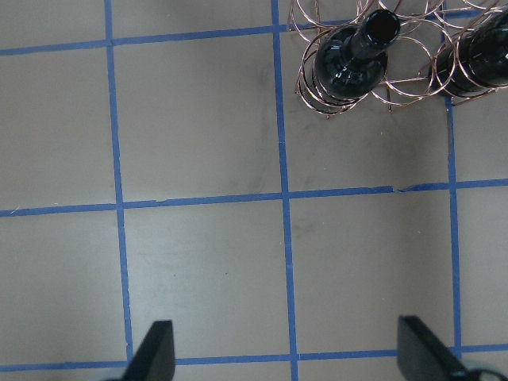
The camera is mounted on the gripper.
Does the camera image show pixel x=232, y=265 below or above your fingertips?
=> above
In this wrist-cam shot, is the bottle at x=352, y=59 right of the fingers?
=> yes
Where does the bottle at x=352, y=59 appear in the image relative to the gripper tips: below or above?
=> above
